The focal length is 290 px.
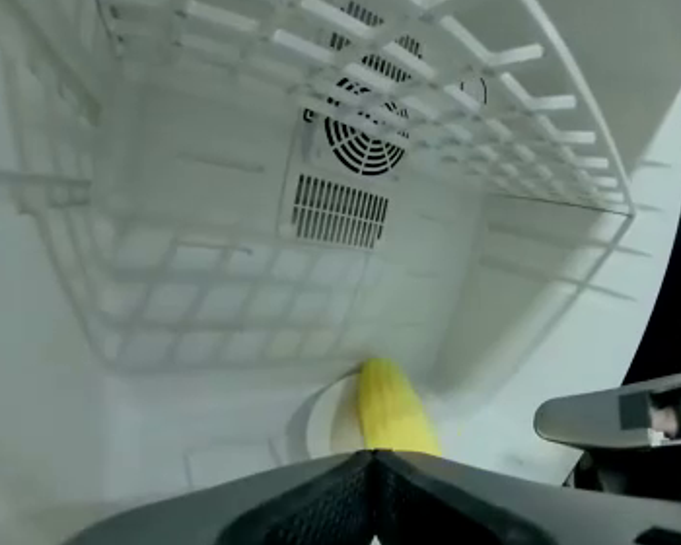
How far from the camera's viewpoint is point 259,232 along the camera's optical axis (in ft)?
0.71

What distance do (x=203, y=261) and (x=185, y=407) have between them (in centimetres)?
11.7

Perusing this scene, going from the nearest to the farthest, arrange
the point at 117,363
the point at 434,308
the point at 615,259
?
1. the point at 117,363
2. the point at 615,259
3. the point at 434,308

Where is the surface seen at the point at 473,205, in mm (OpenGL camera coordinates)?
(152, 80, -317)

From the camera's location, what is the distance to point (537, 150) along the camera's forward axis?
15.3 centimetres

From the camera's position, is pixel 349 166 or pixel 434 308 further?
pixel 434 308

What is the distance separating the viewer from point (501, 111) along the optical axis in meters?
0.12

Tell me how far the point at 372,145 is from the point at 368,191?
41 millimetres

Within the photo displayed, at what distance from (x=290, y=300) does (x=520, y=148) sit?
203mm

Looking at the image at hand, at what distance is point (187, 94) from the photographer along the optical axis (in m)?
0.17

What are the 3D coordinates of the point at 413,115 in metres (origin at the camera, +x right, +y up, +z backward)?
(0.043, 0.097, -0.168)

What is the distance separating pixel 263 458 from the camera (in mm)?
184

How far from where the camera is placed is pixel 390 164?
247 mm

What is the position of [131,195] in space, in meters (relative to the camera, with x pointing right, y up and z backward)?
(-0.130, 0.050, -0.165)

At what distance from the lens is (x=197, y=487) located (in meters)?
0.15

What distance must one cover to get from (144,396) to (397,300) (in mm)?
247

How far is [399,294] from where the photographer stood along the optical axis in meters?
0.30

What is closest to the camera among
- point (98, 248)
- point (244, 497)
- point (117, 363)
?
point (244, 497)

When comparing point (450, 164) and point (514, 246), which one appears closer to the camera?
point (450, 164)

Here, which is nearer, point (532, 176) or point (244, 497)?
point (244, 497)

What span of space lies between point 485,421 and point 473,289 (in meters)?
0.15

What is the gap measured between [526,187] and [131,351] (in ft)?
1.17

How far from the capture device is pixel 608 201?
184mm
